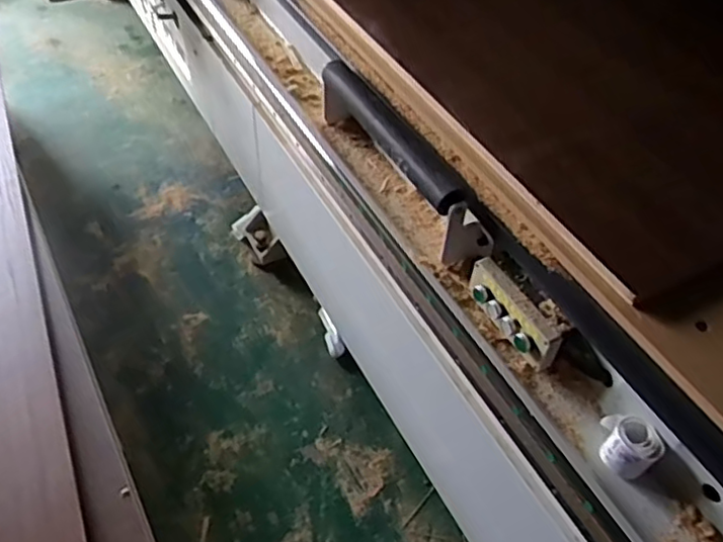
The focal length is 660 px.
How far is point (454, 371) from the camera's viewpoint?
1.173 meters

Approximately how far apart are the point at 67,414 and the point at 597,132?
1.054 m

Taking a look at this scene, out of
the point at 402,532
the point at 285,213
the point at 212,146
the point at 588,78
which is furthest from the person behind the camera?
the point at 212,146

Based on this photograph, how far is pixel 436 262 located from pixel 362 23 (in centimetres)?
54.1

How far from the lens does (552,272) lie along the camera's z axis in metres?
0.910

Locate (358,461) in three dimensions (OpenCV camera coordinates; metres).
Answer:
(-0.006, 0.494, 1.697)

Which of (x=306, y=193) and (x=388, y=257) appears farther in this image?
(x=306, y=193)

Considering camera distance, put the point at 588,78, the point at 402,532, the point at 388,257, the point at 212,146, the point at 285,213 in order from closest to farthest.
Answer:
the point at 588,78, the point at 388,257, the point at 402,532, the point at 285,213, the point at 212,146

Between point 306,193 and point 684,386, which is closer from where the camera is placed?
point 684,386

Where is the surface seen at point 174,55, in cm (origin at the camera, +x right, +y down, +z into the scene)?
(-74.2, -85.8, 261.7)

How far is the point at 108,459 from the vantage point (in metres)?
1.200

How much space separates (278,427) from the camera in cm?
175.1

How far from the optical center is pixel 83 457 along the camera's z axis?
117.6cm

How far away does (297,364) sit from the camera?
6.145 feet

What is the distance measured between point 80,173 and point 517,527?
6.846 feet

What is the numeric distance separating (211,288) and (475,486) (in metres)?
1.083

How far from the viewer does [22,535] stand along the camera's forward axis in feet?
3.497

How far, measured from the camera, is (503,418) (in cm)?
101.5

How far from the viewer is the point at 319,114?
1.355 meters

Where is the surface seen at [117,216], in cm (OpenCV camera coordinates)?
(-82.6, -18.4, 223.5)

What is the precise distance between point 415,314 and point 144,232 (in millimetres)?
1351

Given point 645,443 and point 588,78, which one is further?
point 588,78

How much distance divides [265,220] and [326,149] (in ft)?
2.671
